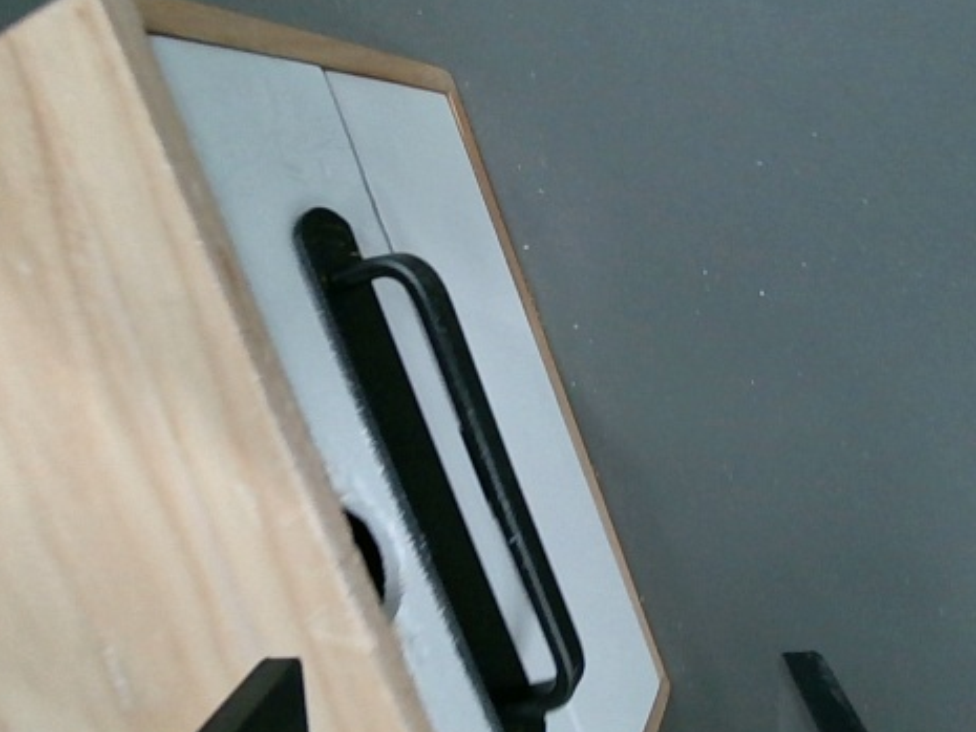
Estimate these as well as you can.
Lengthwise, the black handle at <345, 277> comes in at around 6.6in.
